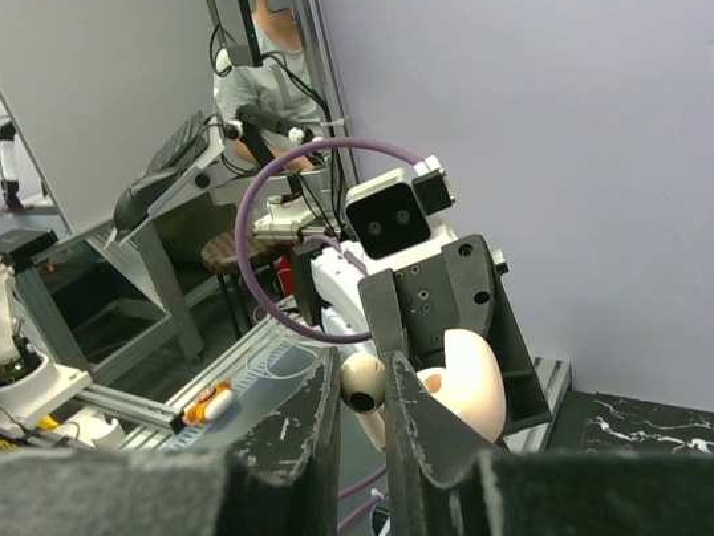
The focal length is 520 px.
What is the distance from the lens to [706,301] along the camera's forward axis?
59.2cm

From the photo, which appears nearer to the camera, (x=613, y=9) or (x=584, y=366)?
(x=613, y=9)

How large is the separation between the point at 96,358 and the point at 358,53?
2247mm

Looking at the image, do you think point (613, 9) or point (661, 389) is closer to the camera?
point (613, 9)

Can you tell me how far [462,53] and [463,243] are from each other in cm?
43.7

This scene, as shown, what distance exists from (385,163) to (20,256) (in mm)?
1710

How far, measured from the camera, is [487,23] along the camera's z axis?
0.59 meters

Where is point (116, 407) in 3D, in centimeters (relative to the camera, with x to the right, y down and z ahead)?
(-40.1, 23.3, 86.1)

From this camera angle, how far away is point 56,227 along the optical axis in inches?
85.95

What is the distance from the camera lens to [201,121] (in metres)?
0.76

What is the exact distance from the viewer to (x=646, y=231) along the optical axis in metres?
0.60

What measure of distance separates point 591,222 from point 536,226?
0.07 meters

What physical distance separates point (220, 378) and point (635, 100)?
0.73m

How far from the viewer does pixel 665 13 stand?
500 millimetres

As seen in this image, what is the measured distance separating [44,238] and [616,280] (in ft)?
6.63

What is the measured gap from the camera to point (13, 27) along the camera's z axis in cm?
185.7

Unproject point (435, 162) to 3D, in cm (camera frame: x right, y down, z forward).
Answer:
(4.8, -6.3, 31.6)

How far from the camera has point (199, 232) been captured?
2.94 m

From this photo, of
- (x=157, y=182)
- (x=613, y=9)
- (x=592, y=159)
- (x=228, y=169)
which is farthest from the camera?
(x=228, y=169)

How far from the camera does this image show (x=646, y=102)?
54.1 centimetres

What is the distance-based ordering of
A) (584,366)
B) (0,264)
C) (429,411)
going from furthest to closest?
(0,264) > (584,366) > (429,411)

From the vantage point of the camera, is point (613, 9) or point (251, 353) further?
point (251, 353)

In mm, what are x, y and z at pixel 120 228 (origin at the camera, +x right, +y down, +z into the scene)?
(-280, -46, 622)
